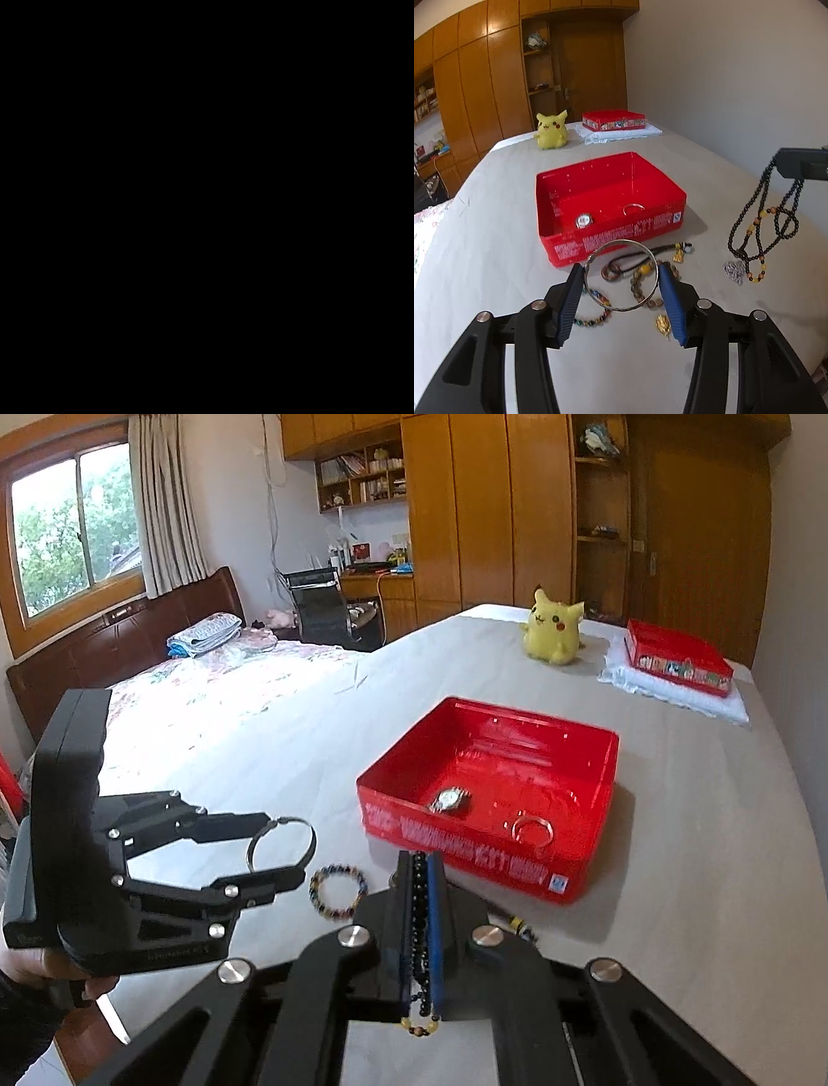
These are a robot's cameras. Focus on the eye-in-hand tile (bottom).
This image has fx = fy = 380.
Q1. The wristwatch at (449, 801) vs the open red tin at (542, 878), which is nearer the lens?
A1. the open red tin

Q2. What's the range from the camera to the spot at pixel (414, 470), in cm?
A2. 201.0 cm

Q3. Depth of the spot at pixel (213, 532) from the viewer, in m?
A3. 2.211 m

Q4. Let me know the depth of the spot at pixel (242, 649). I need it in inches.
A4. 84.9 in

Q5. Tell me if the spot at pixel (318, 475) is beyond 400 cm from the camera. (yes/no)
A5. no

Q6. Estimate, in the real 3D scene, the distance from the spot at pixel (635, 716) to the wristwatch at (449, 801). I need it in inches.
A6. 16.1 in

